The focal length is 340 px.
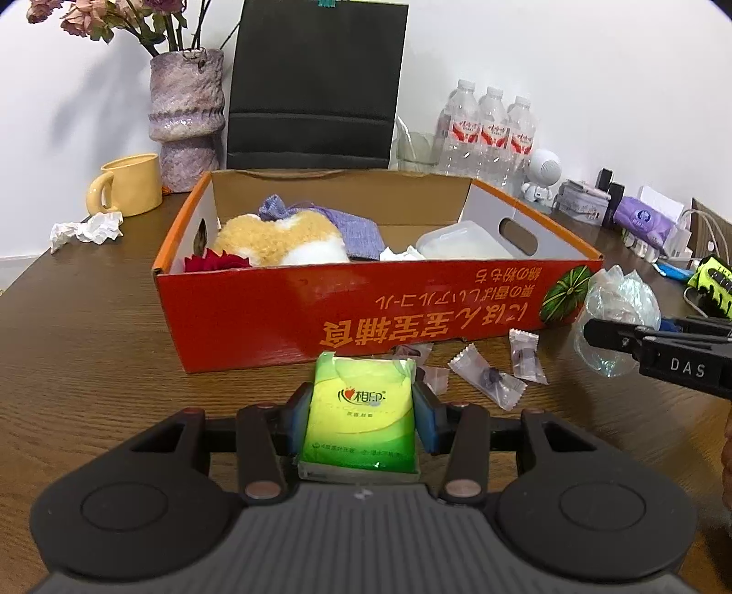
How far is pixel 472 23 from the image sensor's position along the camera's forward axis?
1.514 ft

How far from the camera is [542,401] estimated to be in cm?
20.1

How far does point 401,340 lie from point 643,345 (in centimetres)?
15.0

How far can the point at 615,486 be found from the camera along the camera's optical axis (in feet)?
0.158

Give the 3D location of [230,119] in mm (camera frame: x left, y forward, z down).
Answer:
(202, 434, -283)

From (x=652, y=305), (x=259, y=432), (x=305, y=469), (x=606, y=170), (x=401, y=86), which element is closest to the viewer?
(x=259, y=432)

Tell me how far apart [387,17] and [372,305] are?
1.531ft

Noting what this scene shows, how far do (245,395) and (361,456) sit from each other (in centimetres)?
9.8

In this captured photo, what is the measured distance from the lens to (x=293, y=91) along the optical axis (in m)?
0.430

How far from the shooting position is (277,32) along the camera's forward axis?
0.374 meters

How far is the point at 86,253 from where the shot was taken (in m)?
0.300

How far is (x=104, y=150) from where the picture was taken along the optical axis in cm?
50.0

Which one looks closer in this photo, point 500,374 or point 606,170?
point 500,374

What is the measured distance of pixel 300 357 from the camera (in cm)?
20.5

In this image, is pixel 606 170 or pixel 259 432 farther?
pixel 606 170

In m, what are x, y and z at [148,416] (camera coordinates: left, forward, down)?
(0.122, 0.158, 0.063)

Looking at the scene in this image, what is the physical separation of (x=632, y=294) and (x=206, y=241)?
1.122ft

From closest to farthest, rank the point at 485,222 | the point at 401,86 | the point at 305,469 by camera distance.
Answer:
1. the point at 305,469
2. the point at 485,222
3. the point at 401,86

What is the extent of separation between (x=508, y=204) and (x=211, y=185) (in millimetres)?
332

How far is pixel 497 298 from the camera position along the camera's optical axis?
0.733ft

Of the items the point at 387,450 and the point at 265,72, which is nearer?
the point at 387,450

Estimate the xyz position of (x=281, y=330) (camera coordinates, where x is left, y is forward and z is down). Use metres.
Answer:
(0.046, 0.187, 0.014)
